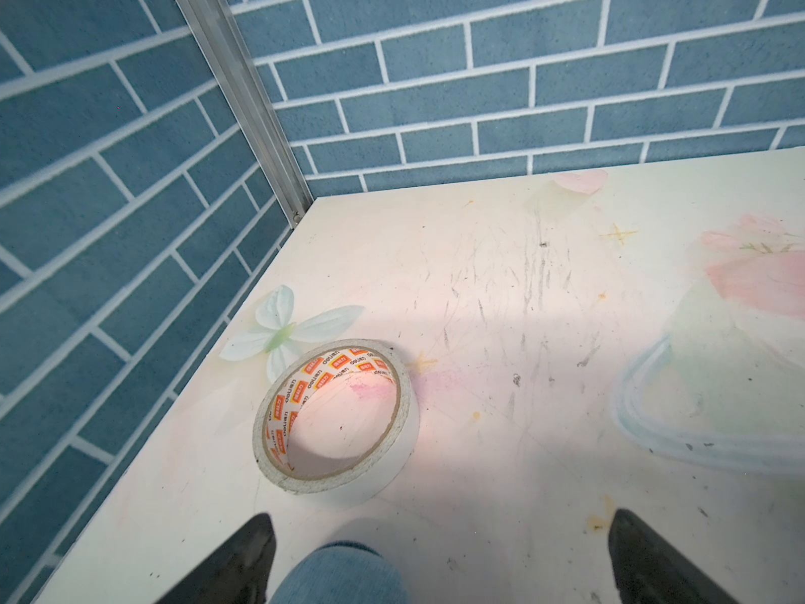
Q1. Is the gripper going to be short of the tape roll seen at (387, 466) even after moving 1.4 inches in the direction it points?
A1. Yes.

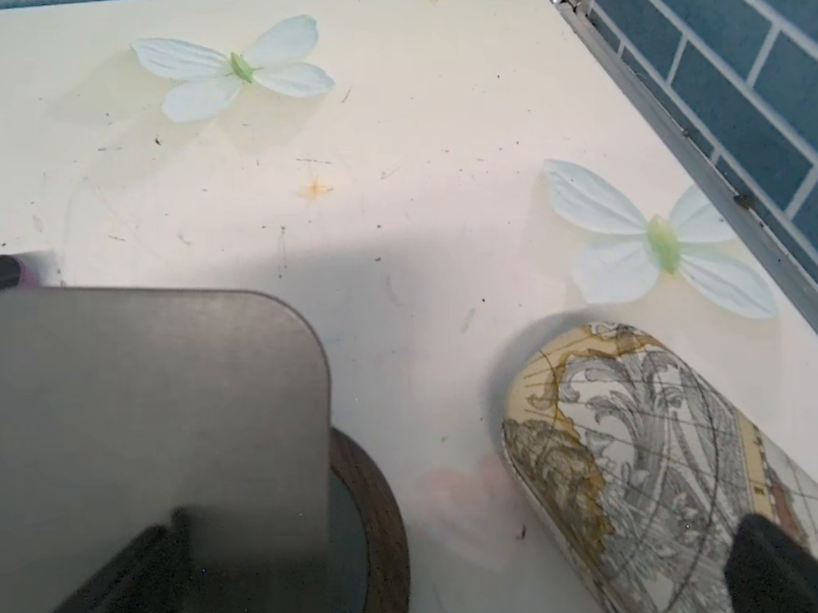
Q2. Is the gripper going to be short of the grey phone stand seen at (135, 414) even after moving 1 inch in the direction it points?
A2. No.

